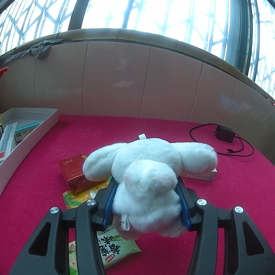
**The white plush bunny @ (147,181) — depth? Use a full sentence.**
Relative to the camera, the white plush bunny @ (147,181) sits at a depth of 69 mm.

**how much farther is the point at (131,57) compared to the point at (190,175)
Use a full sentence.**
The point at (131,57) is more remote from the camera than the point at (190,175) by 131 mm.

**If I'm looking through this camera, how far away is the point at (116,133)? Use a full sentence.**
The point at (116,133) appears at a camera distance of 333 mm.

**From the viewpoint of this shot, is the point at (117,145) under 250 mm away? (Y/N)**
Y

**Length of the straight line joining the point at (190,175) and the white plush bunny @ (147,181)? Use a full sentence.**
Between the point at (190,175) and the white plush bunny @ (147,181), the distance is 179 mm.

